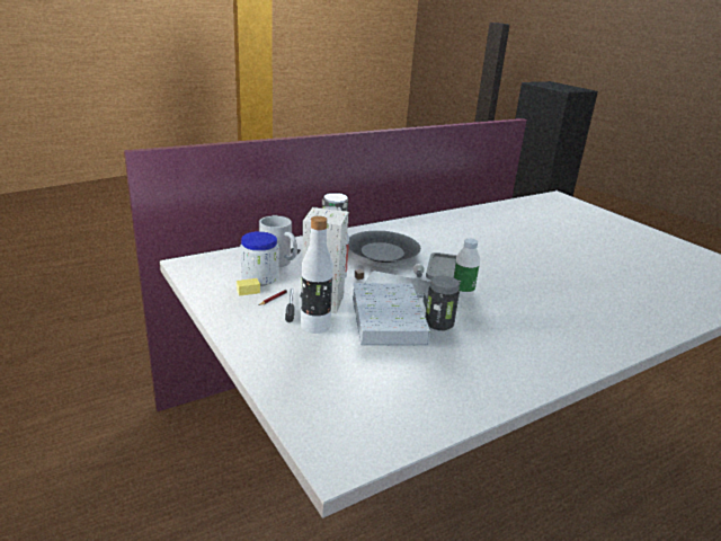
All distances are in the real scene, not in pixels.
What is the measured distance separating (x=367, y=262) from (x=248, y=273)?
0.315 metres

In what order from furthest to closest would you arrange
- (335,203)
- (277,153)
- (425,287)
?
(277,153) → (335,203) → (425,287)

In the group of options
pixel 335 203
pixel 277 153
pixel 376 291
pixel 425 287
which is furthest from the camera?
pixel 277 153

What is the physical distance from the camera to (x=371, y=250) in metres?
1.487

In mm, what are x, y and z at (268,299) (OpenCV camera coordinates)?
(-196, 61, 1219)

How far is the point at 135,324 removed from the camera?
7.331 ft

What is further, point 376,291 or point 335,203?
point 335,203

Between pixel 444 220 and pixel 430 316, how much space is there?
2.087 feet

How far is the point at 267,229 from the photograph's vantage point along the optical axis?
133.1 centimetres

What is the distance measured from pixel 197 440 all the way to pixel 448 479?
0.745 metres

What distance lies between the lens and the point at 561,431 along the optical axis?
1.833 meters

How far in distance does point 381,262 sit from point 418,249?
0.110 metres

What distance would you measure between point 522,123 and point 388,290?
47.42 inches

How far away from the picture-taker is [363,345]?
109.9cm

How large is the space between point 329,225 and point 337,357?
25.6 cm

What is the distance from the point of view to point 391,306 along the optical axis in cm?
117.6

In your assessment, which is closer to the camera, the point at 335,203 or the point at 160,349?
the point at 335,203

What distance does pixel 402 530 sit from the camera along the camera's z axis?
145.9cm

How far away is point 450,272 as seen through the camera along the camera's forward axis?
1.405 meters

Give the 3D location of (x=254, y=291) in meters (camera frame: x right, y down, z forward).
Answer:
(-0.233, 0.046, 1.248)

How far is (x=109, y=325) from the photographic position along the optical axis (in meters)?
2.216

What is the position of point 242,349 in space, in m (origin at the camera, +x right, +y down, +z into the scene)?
(-0.219, 0.148, 1.061)
